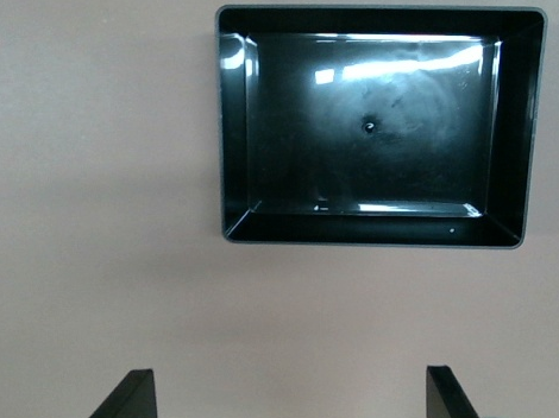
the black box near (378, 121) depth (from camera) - 0.549 m.
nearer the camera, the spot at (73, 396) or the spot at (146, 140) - The spot at (146, 140).
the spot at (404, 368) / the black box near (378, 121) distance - 0.333 m.
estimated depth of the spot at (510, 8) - 0.413 m.
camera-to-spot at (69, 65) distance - 0.578 m.
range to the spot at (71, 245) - 0.629 m.
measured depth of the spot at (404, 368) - 0.612 m.
